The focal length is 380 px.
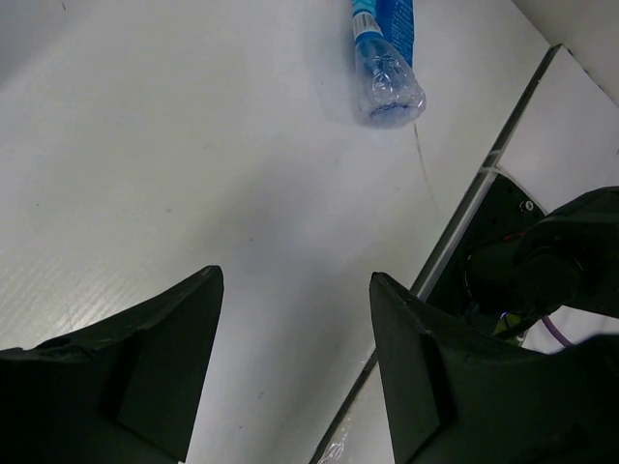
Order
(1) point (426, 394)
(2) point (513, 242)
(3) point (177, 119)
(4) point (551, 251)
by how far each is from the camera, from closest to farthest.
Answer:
1. (1) point (426, 394)
2. (4) point (551, 251)
3. (3) point (177, 119)
4. (2) point (513, 242)

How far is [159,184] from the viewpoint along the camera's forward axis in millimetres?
272

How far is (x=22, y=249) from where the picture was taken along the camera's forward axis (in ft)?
0.783

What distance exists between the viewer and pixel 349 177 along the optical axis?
12.78 inches

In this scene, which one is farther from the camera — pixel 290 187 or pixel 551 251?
pixel 290 187

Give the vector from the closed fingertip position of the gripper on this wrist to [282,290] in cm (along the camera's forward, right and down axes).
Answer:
(14.3, -1.4, 2.6)

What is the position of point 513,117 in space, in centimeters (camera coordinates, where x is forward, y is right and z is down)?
(39.9, 21.6, -12.5)

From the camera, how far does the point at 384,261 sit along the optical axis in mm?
326

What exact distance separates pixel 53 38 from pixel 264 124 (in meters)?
0.155

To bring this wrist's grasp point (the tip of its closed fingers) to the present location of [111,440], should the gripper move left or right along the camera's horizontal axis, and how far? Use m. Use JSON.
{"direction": "left", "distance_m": 0.032}

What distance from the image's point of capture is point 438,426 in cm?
6.9

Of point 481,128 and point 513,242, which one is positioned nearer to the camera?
point 513,242

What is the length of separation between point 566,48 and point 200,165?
0.440 metres

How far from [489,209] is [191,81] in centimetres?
28.7

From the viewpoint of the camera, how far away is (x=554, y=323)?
0.383 metres

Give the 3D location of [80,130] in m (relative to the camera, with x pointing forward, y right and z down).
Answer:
(0.259, -0.157, -0.072)

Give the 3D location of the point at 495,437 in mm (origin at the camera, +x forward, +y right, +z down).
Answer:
(55, 27, 29)

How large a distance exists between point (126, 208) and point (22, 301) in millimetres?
84

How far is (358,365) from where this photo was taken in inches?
12.04

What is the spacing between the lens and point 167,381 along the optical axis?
9.5 cm

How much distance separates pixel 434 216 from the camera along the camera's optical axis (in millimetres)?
350

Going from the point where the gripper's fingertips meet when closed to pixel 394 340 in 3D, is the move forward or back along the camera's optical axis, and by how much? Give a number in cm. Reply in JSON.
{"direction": "back", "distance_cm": 4.5}

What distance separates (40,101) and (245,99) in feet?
0.460

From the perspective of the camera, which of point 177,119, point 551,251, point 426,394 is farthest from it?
point 177,119

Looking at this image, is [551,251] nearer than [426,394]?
No

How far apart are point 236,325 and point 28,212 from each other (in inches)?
6.11

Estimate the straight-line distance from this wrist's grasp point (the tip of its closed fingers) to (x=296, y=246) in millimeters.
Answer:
152
